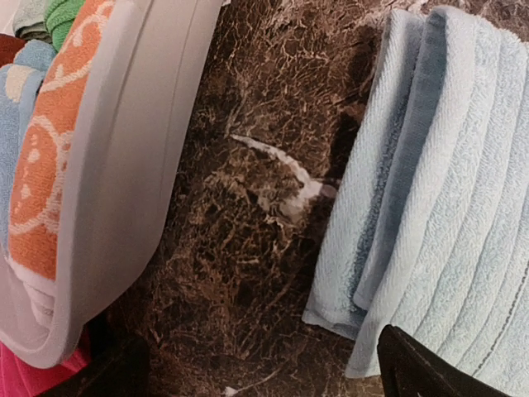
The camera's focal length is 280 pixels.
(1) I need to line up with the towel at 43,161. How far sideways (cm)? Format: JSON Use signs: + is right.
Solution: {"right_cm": -8.5}
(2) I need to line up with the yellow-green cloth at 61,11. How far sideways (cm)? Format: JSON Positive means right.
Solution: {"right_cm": -10.7}
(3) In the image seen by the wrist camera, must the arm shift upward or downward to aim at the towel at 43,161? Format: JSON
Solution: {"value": "up"}
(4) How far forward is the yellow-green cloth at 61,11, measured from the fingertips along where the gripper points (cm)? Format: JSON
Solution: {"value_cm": 7.1}
